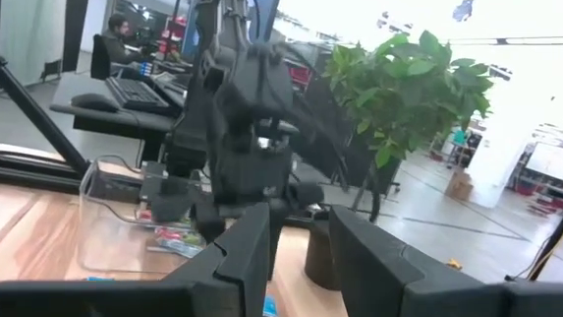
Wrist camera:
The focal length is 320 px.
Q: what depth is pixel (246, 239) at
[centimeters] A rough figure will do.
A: Roughly 8cm
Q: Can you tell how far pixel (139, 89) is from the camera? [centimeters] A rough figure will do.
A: Roughly 119cm
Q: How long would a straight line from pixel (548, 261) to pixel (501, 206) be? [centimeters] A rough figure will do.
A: Roughly 222cm
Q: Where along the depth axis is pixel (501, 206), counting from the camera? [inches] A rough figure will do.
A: Roughly 196in
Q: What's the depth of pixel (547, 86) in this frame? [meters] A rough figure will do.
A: Roughly 4.35m
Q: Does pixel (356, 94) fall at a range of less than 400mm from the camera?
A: Nope
